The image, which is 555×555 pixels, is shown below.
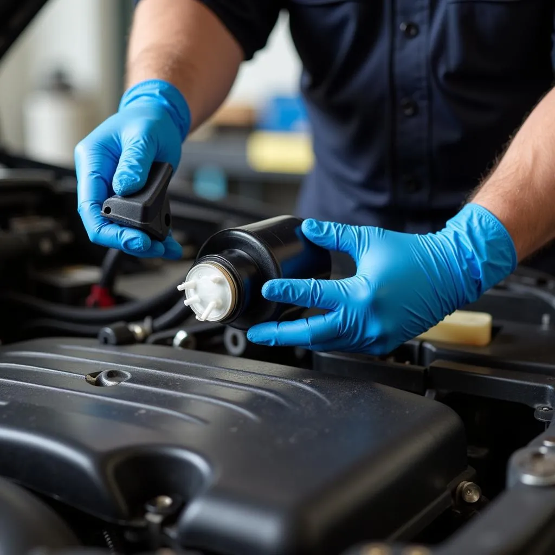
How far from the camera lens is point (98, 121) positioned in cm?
417

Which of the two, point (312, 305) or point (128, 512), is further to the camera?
point (312, 305)

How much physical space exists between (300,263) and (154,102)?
1.38ft

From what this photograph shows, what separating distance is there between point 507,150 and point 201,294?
474 millimetres

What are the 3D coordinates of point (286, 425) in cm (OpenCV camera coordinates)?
(1, 12, 59)

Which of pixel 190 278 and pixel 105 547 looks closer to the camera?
pixel 105 547

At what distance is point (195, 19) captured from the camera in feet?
4.01

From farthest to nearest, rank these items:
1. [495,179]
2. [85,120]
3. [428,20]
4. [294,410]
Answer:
[85,120], [428,20], [495,179], [294,410]

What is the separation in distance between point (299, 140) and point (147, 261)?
2.32 meters

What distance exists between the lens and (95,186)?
3.02 ft

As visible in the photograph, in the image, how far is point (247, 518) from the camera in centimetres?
48

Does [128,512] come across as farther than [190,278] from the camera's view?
No

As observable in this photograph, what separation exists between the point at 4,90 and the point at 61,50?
394 mm

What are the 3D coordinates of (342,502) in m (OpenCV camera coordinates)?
(0.04, 0.15, 0.50)

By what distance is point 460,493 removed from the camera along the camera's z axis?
0.63m

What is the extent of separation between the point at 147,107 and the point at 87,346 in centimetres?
37

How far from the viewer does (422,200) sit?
1313mm

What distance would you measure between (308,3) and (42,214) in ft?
1.87

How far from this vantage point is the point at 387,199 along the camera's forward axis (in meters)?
1.34

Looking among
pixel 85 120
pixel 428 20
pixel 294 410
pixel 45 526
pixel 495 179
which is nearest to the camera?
pixel 45 526

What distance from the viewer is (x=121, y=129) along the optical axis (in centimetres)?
98

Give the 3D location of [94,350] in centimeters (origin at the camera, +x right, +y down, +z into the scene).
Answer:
(-19, 8, 80)

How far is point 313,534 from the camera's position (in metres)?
0.48
